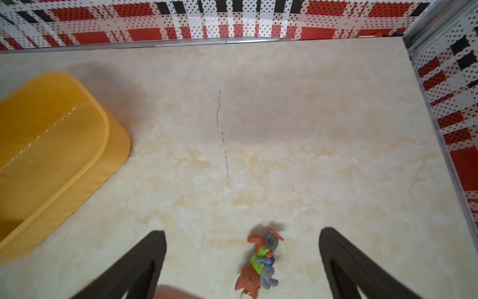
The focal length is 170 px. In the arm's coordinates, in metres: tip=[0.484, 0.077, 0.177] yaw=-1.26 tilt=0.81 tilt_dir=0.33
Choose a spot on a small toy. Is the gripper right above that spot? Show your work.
Small toy: pixel (259, 261)
Going straight down, the gripper lands at: (243, 224)
Error right in the picture ≈ 0.021 m
Error up in the picture ≈ -0.040 m
Picture right, in the arm's axes = (cos(yaw), sin(yaw)) = (cos(-1.26), sin(-1.26)) = (0.306, -0.952)
Picture up, in the arm's axes = (-sin(yaw), cos(yaw)) = (0.952, 0.306)
Move = error right · picture right + error up · picture up = 0.021 · (0.306, -0.952) + (-0.040) · (0.952, 0.306) = (-0.032, -0.032) m
Goal = tip + move = (0.484, 0.077) + (-0.032, -0.032) = (0.452, 0.045) m
Length of the move = √((-0.032)² + (-0.032)²) = 0.045 m
Lined up (within 0.02 m)? 0.045 ≥ 0.02, so no
